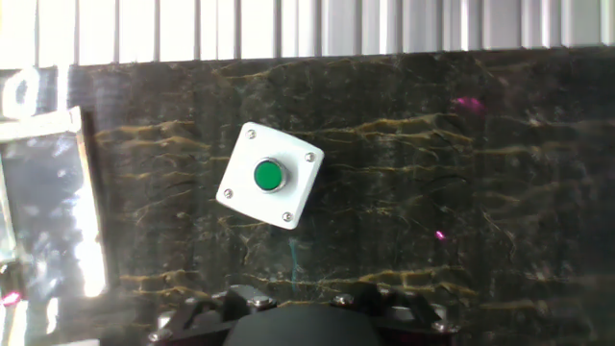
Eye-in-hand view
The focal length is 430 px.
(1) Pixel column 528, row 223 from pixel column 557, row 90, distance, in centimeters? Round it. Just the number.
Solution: 13
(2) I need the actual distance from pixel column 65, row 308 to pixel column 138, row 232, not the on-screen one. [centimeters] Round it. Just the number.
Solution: 10
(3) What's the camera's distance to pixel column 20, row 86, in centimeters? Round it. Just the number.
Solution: 43
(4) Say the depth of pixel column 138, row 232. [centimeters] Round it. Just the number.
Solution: 43
